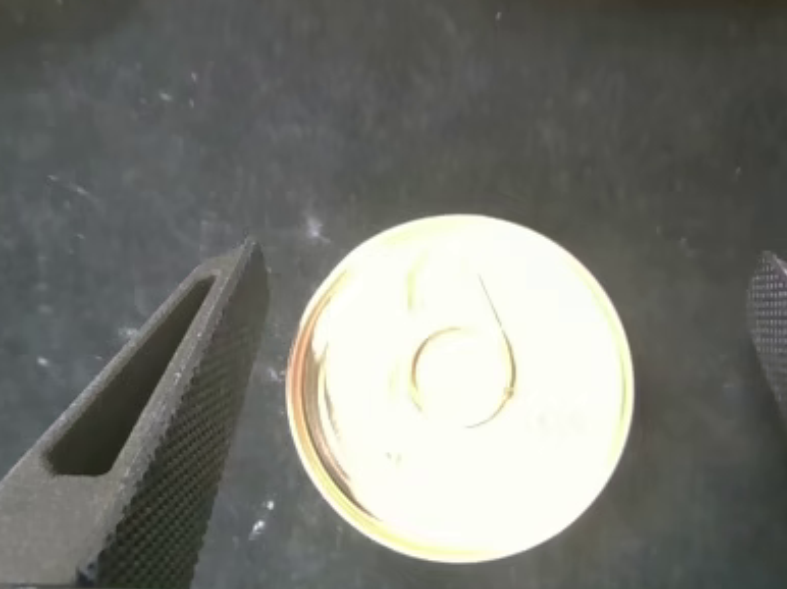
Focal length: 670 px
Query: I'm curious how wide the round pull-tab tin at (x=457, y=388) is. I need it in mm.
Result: 67
